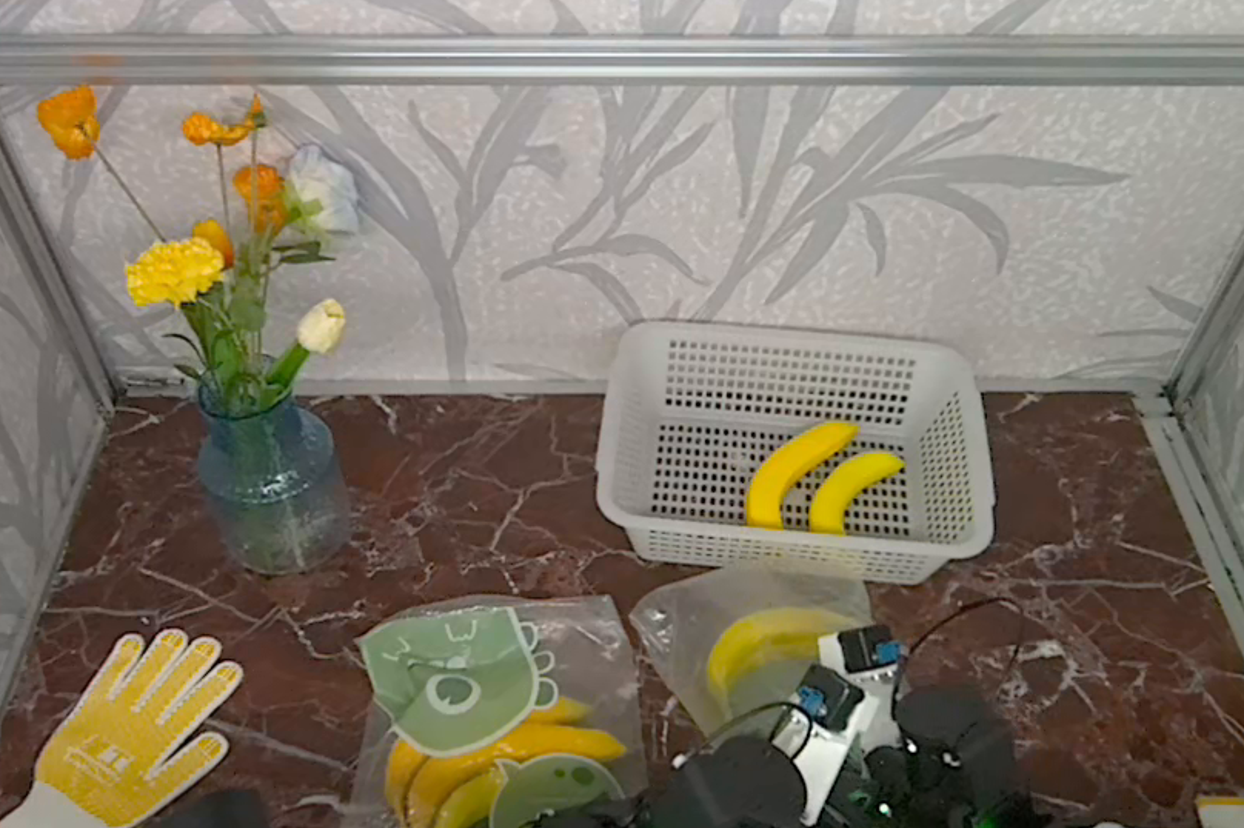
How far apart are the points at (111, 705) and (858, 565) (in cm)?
68.0
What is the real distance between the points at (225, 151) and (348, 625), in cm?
42.9
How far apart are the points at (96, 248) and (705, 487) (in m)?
0.653
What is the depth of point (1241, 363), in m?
1.183
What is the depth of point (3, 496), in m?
1.090
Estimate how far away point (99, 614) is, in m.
1.056
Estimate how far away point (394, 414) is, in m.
1.215
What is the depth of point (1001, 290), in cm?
118.7
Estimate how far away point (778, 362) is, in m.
1.150
